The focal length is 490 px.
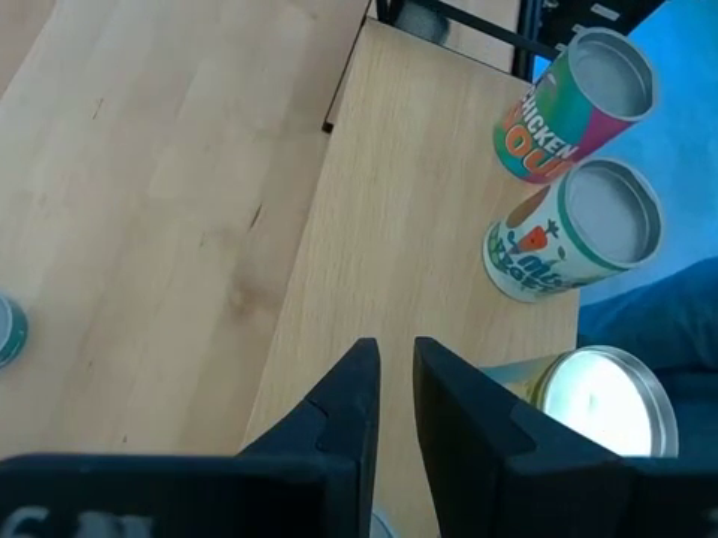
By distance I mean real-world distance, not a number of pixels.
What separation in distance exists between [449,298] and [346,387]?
0.239m

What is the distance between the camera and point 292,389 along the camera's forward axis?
265mm

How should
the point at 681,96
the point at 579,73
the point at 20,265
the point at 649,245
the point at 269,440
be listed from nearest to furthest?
the point at 269,440
the point at 649,245
the point at 579,73
the point at 20,265
the point at 681,96

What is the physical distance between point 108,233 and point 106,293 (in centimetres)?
5.2

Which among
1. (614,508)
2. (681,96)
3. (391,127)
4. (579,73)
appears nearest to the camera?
(614,508)

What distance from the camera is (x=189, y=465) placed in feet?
0.114

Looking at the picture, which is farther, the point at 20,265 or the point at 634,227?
the point at 20,265

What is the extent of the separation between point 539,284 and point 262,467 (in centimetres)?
29.1

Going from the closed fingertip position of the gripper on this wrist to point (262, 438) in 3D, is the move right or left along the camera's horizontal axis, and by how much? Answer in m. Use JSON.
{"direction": "left", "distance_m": 0.019}

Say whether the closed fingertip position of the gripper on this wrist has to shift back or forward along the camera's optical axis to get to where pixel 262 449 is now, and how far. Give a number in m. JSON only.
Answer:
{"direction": "back", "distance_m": 0.050}

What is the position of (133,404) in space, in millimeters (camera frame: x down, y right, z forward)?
(105, -175, 370)

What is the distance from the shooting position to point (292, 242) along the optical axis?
0.447 meters

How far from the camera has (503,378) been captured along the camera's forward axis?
248 mm

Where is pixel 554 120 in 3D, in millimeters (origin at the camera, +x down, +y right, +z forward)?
(-92, 121, 303)

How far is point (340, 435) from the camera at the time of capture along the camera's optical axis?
0.063 metres

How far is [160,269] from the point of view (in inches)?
15.98

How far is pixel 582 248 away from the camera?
252 mm

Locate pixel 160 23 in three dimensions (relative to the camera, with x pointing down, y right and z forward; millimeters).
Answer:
(-245, -197, 475)

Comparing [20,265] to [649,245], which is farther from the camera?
[20,265]

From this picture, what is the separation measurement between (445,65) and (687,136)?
203.1 centimetres

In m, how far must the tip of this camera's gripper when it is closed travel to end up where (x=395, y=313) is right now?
0.187

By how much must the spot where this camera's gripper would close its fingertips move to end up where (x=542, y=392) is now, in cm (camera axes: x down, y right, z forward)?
(3.2, 7.0, 9.6)

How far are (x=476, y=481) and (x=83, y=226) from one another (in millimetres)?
419

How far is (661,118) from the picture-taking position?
6.332ft

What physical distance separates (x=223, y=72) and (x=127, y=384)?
1.015ft

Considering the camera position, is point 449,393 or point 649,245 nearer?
point 449,393

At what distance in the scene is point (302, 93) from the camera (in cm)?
49.7
